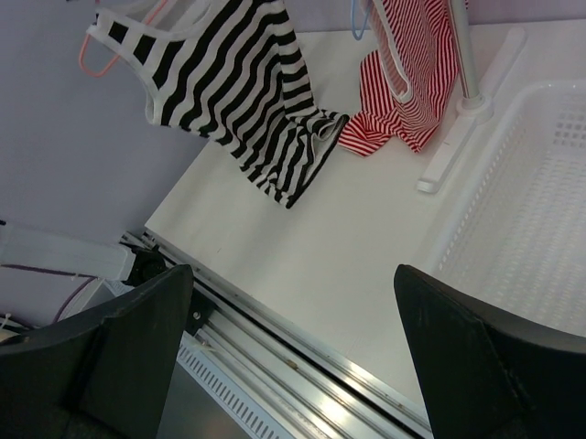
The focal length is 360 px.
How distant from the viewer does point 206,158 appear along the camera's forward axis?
3.029 ft

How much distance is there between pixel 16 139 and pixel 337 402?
0.761 metres

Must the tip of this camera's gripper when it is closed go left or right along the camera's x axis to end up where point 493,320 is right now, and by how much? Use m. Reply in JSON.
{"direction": "right", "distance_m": 0.049}

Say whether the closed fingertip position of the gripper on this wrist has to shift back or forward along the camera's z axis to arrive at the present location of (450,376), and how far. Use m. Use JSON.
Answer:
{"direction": "back", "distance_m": 0.052}

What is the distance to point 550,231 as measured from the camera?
468 millimetres

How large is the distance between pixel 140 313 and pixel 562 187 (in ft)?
1.869

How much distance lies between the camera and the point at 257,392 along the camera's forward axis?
0.541 m

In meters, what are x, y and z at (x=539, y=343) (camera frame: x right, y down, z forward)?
(0.045, 0.022, 0.066)

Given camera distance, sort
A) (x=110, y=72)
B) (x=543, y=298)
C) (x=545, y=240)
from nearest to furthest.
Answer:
(x=543, y=298)
(x=545, y=240)
(x=110, y=72)

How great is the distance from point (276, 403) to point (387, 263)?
26.6cm

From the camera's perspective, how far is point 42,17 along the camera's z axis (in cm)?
66.9

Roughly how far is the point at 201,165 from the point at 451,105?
23.33 inches

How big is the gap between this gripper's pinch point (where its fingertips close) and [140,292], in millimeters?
61

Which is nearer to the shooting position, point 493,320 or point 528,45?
point 493,320

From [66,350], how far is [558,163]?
0.617 metres

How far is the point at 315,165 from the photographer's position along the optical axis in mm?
727

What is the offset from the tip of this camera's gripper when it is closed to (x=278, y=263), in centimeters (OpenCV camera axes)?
(-3.0, 5.3, 49.8)

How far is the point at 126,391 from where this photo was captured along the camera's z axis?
0.092 metres

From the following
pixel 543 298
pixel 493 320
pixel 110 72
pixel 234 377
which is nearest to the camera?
pixel 493 320

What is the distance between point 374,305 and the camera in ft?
1.735

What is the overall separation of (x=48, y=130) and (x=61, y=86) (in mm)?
94

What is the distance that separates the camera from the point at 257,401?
1.757ft

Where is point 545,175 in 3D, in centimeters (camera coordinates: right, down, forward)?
(35.6, -6.9, 50.8)

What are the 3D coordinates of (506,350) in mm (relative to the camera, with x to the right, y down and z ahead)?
(42, 25, 71)

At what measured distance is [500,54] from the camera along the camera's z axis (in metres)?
0.641

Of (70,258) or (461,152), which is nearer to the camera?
(70,258)

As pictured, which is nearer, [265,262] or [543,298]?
[543,298]
